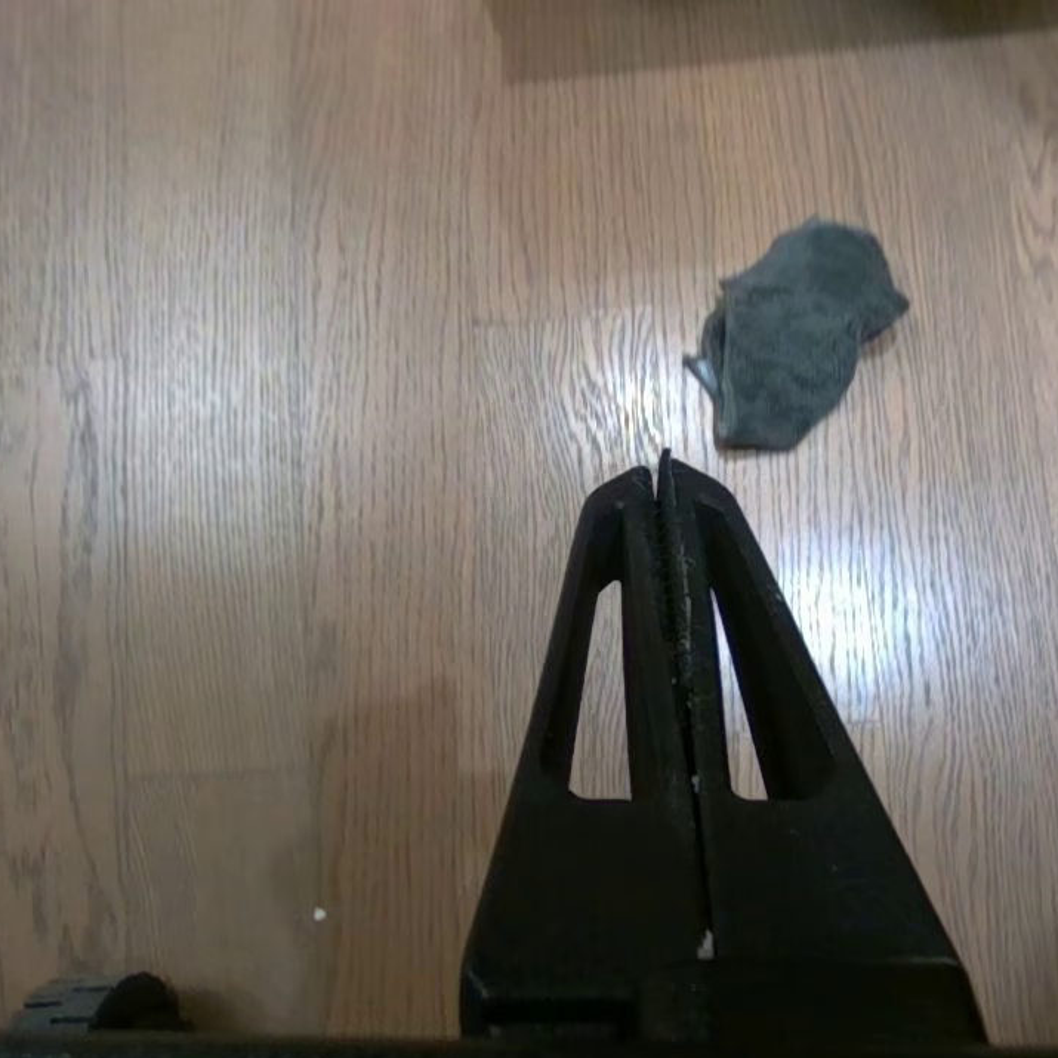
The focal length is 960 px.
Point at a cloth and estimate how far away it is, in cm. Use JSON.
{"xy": [792, 355], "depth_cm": 60.8}
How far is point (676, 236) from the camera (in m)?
0.669
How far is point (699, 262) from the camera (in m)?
0.666
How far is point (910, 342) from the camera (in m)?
0.653
